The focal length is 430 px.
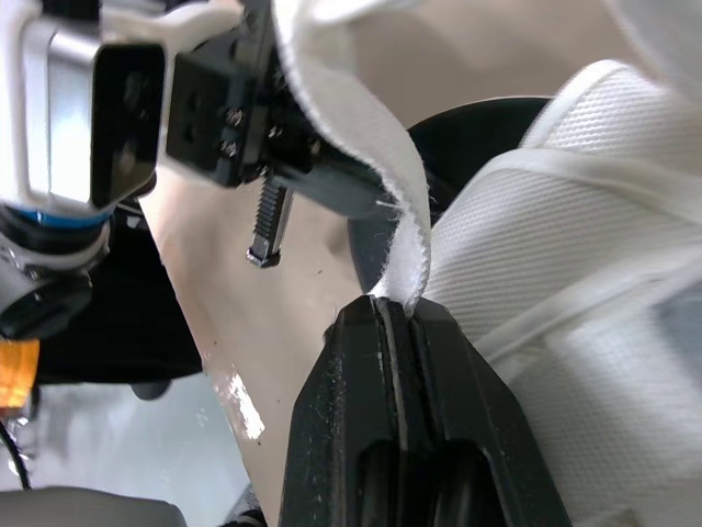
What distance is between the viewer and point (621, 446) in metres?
0.070

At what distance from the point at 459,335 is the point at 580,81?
0.079 m

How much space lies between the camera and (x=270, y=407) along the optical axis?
9.51 inches

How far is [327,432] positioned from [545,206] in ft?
0.245

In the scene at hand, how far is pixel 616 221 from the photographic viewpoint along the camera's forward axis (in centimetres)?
9.2

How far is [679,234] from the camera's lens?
3.26 inches

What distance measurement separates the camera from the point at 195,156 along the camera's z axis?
135mm

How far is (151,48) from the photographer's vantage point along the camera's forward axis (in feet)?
0.360

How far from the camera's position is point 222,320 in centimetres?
28.5

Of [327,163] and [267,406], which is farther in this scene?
[267,406]

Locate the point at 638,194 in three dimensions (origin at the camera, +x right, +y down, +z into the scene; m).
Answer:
(0.062, -0.016, 0.091)

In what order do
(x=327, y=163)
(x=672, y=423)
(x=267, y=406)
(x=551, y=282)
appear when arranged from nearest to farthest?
(x=672, y=423), (x=551, y=282), (x=327, y=163), (x=267, y=406)

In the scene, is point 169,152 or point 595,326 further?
point 169,152

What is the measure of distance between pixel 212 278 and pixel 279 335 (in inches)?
3.17

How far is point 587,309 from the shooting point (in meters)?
0.085

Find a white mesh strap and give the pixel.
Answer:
[362, 132]

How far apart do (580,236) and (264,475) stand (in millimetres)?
211

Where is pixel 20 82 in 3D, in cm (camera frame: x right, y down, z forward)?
(-6.9, -3.9, 9.0)
